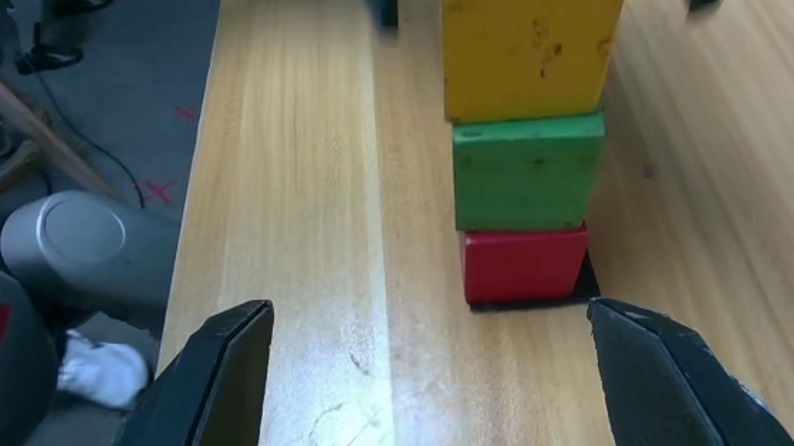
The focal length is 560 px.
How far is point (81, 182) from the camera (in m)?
1.231
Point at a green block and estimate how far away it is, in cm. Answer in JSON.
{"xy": [529, 168], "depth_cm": 15.4}
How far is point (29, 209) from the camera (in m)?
0.409
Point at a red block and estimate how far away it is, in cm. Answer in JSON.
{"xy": [526, 266], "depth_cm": 19.0}
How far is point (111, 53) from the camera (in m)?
1.680
